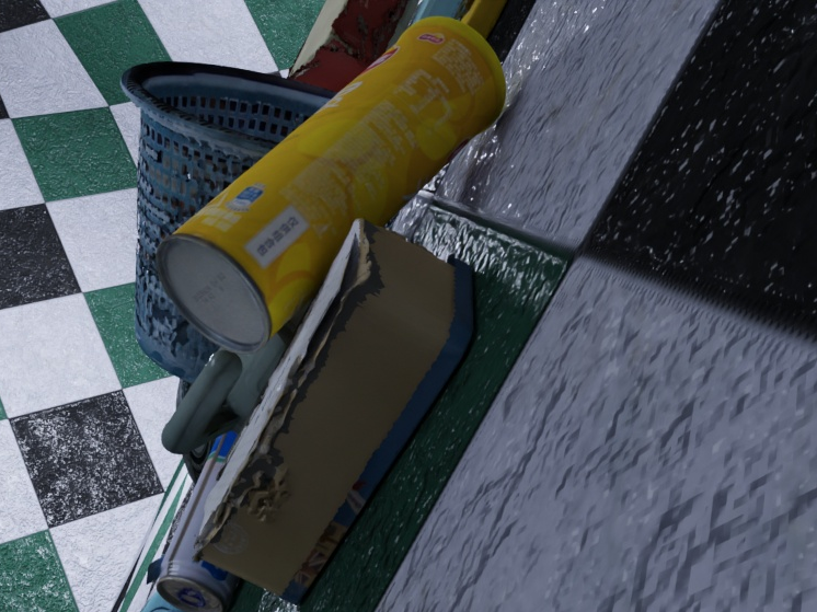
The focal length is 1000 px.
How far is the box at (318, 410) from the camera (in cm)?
45.7
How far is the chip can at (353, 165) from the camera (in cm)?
51.7
